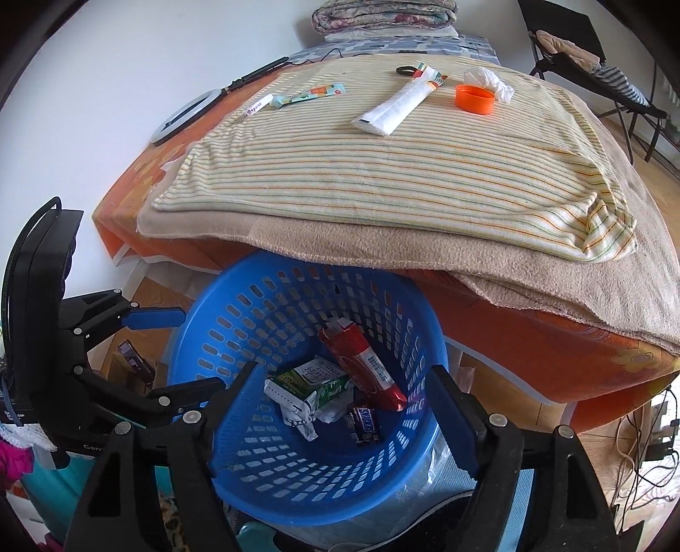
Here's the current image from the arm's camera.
The picture puts the small white stick at pixel 258,108 at a depth of 270 mm.
Comparing the counter at pixel 553,370 with the surface at 556,286, the object at greater depth is the counter at pixel 553,370.
From where the picture was taken, the surface at 335,310 is about 344 mm away.
The straight-line distance between the surface at 167,141 and the small white stick at pixel 258,108 is 423 mm.
From the counter at pixel 553,370 to the surface at 485,201 it is 182 mm.
From where the picture was taken, the surface at 240,423 is about 83 mm away.
Between the surface at 485,201 and the surface at 167,141, the greater distance from the camera belongs to the surface at 167,141.
Taking depth into account, the surface at 240,423 and the surface at 556,286 are 174 mm apart.
